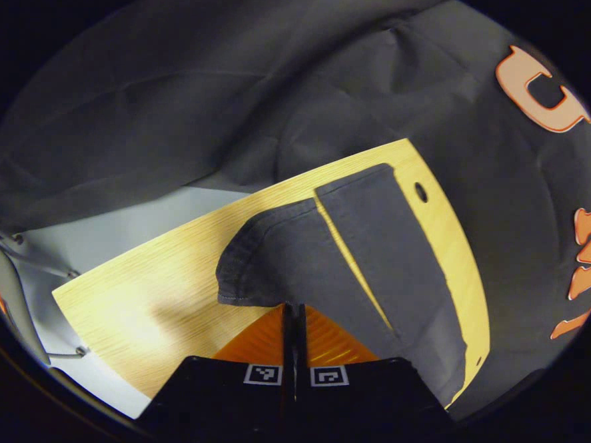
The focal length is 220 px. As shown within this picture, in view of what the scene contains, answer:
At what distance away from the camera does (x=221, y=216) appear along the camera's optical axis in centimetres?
20.8

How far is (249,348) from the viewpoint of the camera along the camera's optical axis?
3.16 inches

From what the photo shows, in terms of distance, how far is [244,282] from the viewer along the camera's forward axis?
0.651 ft

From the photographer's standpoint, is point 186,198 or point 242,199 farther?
point 186,198

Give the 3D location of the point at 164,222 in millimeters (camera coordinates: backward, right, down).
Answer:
(-852, -602, 5)

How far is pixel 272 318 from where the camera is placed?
0.115 meters

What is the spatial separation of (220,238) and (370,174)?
0.260 metres

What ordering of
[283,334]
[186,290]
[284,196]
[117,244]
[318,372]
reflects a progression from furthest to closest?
[117,244]
[284,196]
[186,290]
[283,334]
[318,372]

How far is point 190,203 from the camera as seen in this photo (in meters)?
0.916

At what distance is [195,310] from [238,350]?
0.117 m

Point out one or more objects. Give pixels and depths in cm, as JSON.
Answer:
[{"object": "light wooden table", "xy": [150, 295], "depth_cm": 15.4}]

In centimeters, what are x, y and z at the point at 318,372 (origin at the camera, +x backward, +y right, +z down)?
(-6.1, 0.8, 6.4)

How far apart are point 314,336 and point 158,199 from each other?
1.013m

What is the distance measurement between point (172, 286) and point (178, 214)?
843 mm

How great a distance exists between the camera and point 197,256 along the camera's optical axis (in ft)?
0.613

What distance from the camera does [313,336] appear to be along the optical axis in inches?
3.68

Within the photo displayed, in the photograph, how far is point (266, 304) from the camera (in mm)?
199
